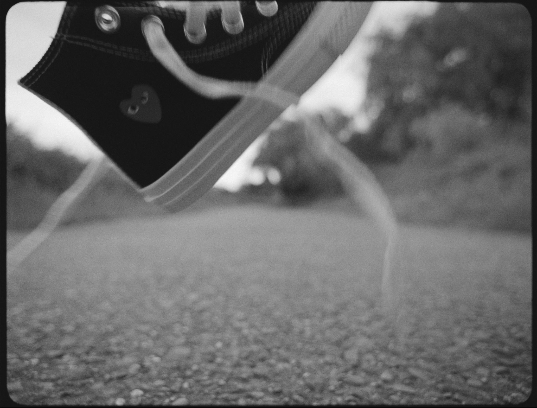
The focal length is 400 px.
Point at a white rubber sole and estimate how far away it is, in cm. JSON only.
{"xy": [257, 109], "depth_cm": 21.7}
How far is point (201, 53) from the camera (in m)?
0.233
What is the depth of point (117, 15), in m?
0.230
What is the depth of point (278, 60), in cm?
21.4
